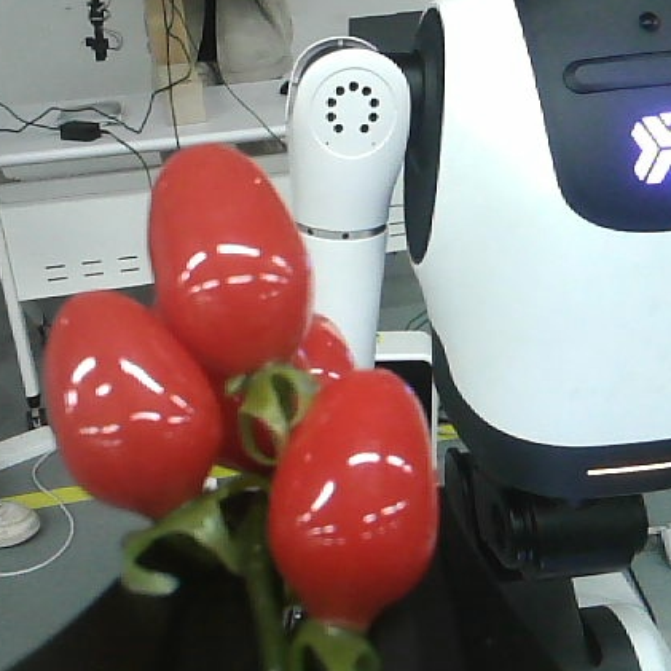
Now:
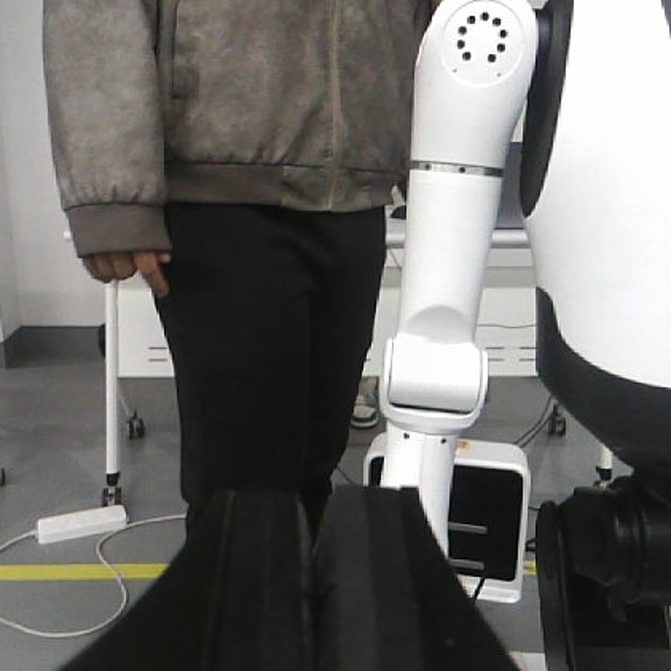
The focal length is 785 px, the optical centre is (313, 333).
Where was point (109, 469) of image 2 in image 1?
[28, 392]
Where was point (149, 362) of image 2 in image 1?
[49, 282]
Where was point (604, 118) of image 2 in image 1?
[482, 202]
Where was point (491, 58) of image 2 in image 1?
[364, 128]
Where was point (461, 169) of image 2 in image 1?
[344, 236]
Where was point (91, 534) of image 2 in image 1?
[23, 461]
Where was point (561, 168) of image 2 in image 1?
[444, 239]
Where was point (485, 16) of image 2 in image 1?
[354, 86]
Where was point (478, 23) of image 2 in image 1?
[348, 93]
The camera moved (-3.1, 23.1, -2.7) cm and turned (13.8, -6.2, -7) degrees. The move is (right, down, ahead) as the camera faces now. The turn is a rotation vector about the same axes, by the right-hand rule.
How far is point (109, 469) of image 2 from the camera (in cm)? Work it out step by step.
In image 1: (28, 392)
Lens distortion: small
With the camera's turn undone = (28, 392) rotated by (-13.8, 6.2, 7) degrees = (94, 553)
Disparity in y = 553 - 469 = 84 px
Pixels from centre = 553 - 333 = 220 px
Depth = (focal length * move down - pixels from centre * move ahead) / disparity = (785 * 23.1 - 220 * (-2.7)) / 84 = (18133.5 - (-594)) / 84 = 18727.5 / 84 = 222.9 cm
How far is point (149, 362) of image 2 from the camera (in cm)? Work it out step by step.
In image 1: (49, 282)
Lens distortion: small
With the camera's turn undone = (49, 282) rotated by (-13.8, 6.2, 7) degrees = (135, 445)
Disparity in y = 445 - 362 = 83 px
Pixels from centre = 445 - 333 = 112 px
Depth = (focal length * move down - pixels from centre * move ahead) / disparity = (785 * 23.1 - 112 * (-2.7)) / 83 = (18133.5 - (-302.4)) / 83 = 18435.9 / 83 = 222.1 cm
